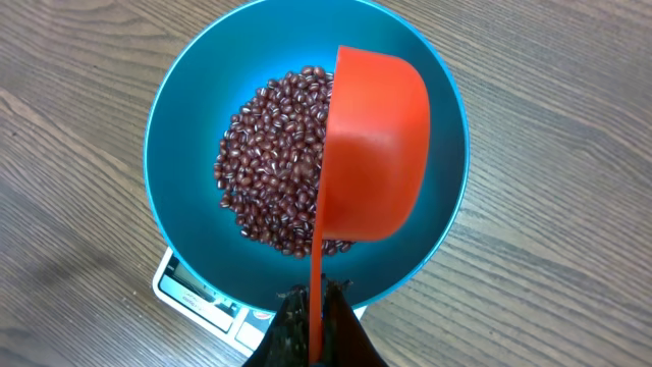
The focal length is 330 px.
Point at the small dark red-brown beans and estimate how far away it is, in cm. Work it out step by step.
Pixel: (271, 174)
Opposite edges: (258, 239), (279, 80)
Apparent span = √((279 - 258)² + (239 - 80)²) = 160 px
Real span ≈ 10.7 cm
Distance from the camera = focal length × real span / apparent span = 330 × 10.7 / 160 = 22.1 cm
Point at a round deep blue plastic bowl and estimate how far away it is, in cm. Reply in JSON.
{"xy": [174, 133], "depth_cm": 18.8}
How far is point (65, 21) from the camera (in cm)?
30.6
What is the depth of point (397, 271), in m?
0.16
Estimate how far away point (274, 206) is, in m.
0.21
